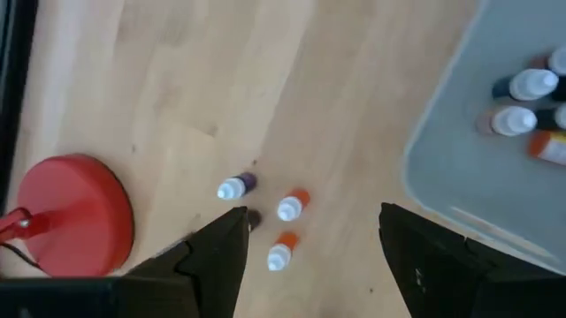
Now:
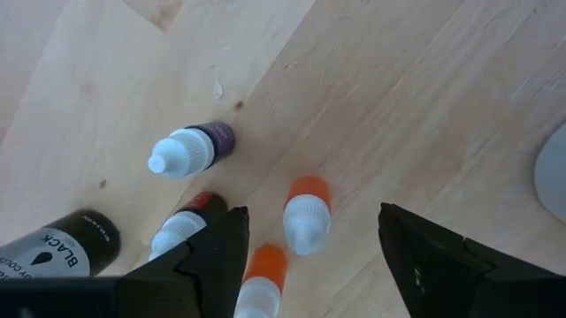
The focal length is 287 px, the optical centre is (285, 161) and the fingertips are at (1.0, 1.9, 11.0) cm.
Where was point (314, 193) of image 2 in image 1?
[294, 194]
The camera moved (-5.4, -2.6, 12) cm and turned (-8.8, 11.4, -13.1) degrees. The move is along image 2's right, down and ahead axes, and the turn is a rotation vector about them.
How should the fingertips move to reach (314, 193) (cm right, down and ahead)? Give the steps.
In image 1: (294, 194)
Lens distortion: small
Corrected for the turn = (294, 194) rotated by (8.8, -11.4, 13.1) degrees = (234, 145)
Disparity in x = 234 - 314 = -80 px
Pixels from centre = 234 - 285 = -51 px
Depth = (focal length * move right - pixels from centre * move ahead) / disparity = (287 * (-5.4) - (-51) * 12) / (-80) = (-1549.8 - (-612)) / (-80) = -937.8 / (-80) = 11.7 cm
Right of the camera = (x - centre x) * depth / focal length = (314 - 285) * 11.7 / 287 = 1.2 cm
Down from the camera = (y - centre y) * depth / focal length = (193 - 161) * 11.7 / 287 = 1.3 cm
From the fingertips = (right, down, depth) - fingertips = (1.2, 1.3, 11.7) - (1.0, 1.9, 11.0) = (0.2, -0.6, 0.7) cm
If I closed now, would that point be between the fingertips? maybe
